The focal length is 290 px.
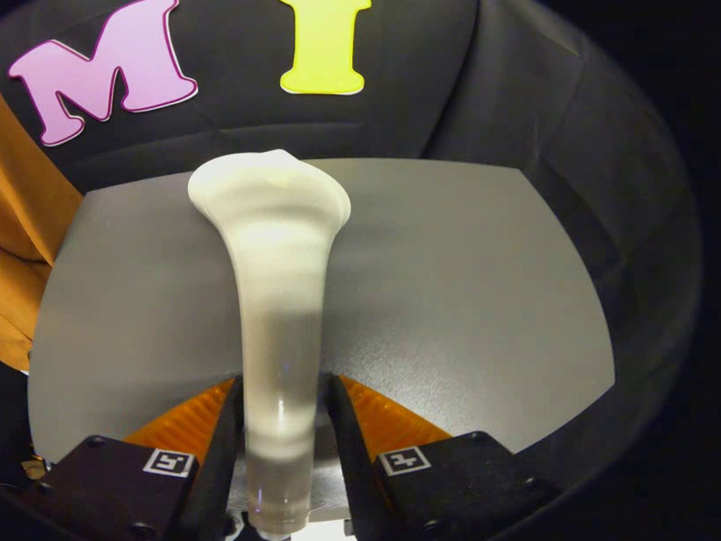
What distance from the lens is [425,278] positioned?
0.209 metres

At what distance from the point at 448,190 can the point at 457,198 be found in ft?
0.047

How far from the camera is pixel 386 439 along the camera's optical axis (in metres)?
0.089

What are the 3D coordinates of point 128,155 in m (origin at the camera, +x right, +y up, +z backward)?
(-0.478, 0.295, -0.422)

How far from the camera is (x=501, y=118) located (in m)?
0.591

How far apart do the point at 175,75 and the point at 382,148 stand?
54.7 centimetres

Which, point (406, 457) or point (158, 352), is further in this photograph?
point (158, 352)

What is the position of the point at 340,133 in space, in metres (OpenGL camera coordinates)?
(-0.030, 0.372, -0.617)

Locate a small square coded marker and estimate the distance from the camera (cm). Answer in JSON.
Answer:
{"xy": [169, 462], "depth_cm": 5.1}

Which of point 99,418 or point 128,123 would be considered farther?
point 128,123

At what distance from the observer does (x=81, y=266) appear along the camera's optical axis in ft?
0.517

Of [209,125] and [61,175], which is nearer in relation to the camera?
[61,175]

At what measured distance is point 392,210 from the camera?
24.0 cm

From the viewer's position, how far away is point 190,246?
0.190m

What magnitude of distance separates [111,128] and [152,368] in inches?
22.63

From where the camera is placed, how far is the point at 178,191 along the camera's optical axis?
218 millimetres

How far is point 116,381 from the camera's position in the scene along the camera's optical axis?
0.125 m

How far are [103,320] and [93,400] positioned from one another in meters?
0.071
